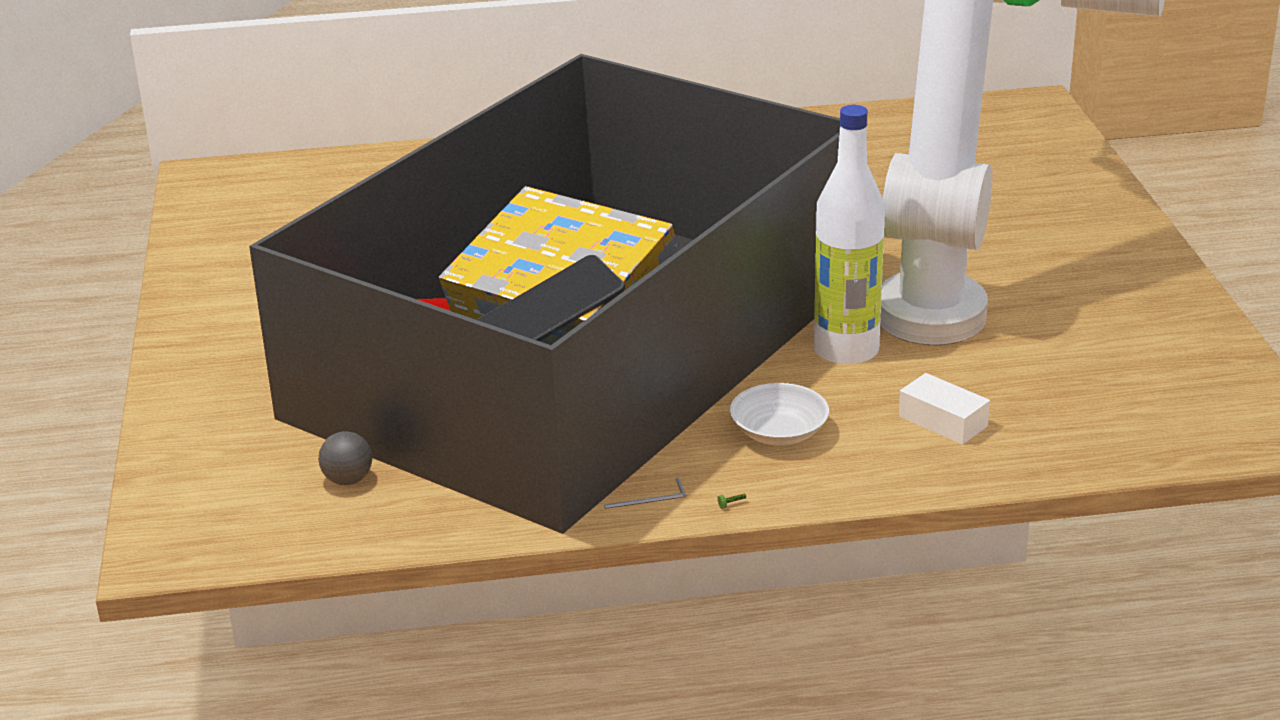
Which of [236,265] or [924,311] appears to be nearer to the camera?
[924,311]

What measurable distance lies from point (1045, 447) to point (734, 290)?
1.234 feet

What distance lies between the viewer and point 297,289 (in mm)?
2106

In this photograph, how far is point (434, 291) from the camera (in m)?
2.409

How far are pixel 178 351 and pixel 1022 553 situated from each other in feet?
5.305

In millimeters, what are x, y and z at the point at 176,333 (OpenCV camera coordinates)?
(-556, -32, 2402)

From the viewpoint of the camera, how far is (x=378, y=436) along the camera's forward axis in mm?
2141

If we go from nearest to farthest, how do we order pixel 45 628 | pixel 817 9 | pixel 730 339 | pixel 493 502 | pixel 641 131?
pixel 493 502 < pixel 730 339 < pixel 641 131 < pixel 817 9 < pixel 45 628

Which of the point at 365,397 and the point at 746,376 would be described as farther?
the point at 746,376

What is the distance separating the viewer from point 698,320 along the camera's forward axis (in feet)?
7.057

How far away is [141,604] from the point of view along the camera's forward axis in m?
1.978

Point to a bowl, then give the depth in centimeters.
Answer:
(779, 413), 220.9 centimeters

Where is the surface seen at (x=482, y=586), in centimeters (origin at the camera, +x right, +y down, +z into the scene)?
(-25.8, 37.1, 327.6)

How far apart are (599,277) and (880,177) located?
0.726m

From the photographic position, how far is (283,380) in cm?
219.3

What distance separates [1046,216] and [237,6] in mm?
3386

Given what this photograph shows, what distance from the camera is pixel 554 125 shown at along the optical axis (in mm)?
2522

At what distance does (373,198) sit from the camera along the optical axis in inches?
89.06

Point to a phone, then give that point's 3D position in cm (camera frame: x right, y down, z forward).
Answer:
(558,300), at (-8.5, -6.2, 209.0)
